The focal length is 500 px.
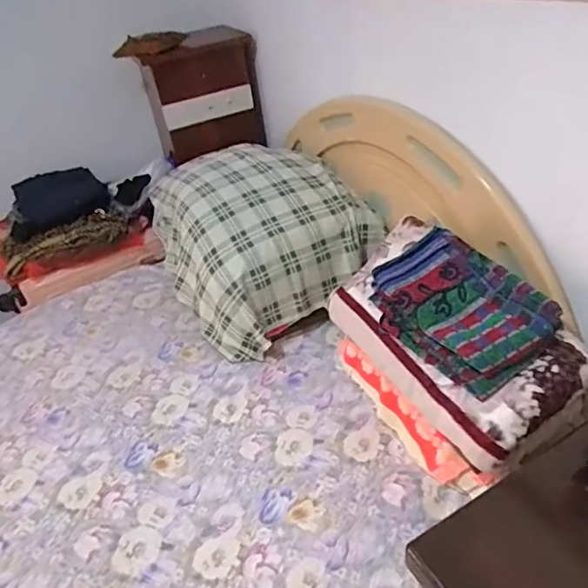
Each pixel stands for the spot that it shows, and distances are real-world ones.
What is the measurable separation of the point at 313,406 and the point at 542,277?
2.087ft

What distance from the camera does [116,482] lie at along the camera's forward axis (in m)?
1.178

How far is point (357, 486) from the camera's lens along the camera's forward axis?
1.114m

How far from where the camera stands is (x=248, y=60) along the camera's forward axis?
2026 millimetres

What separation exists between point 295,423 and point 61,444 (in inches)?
23.72

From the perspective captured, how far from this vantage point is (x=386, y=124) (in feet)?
4.467

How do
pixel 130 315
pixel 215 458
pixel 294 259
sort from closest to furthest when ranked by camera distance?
pixel 215 458 → pixel 294 259 → pixel 130 315

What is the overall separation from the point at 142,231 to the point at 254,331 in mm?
786

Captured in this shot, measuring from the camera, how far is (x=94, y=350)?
1.552 m

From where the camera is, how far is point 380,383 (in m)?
1.208

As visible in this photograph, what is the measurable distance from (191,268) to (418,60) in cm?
89.2

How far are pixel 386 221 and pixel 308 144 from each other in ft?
1.405

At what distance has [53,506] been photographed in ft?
3.732

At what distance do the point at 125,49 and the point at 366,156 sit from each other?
1058 millimetres

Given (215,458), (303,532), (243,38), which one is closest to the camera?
(303,532)

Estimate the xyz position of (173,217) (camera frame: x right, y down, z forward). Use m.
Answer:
(-0.393, -0.251, 1.635)

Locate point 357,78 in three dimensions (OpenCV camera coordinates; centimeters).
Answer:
(19.8, -66.8, 155.6)

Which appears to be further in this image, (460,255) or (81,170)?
(81,170)

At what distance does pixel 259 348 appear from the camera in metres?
1.444

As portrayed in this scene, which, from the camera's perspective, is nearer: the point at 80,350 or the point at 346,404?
the point at 346,404

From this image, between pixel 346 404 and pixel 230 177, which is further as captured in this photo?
pixel 230 177

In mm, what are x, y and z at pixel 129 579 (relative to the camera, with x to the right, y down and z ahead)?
(-327, 567, 996)

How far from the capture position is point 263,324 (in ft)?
4.711
